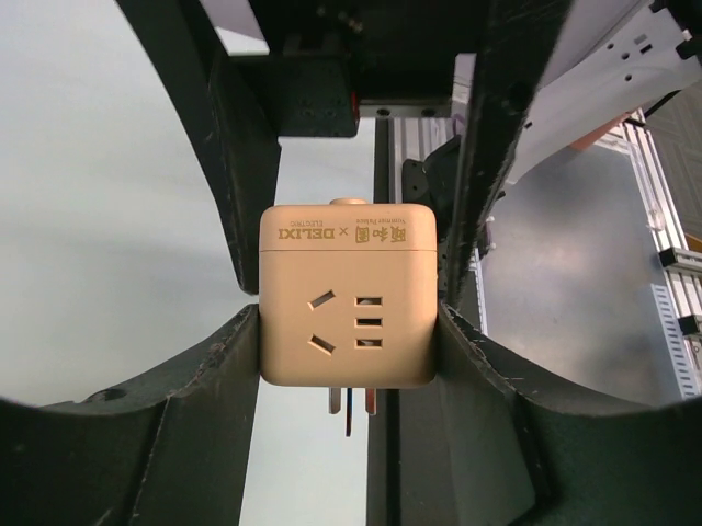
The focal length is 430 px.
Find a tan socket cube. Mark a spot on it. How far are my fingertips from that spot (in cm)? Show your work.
Where the fingertips would meet: at (349, 317), depth ≈ 14.9 cm
Tan socket cube: at (347, 298), depth ≈ 13.4 cm
Forward = object depth - fingertip depth = 13.4 - 14.9 = -1.5 cm
Right of the fingertips ≈ -0.1 cm
Down from the fingertips ≈ -0.8 cm
Straight-line distance = √(forward² + right² + down²) = √((-1.5)² + (-0.1)² + (-0.8)²) = 1.7 cm
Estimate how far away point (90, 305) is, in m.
0.425
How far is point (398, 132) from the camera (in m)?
0.654
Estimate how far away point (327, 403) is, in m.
0.466
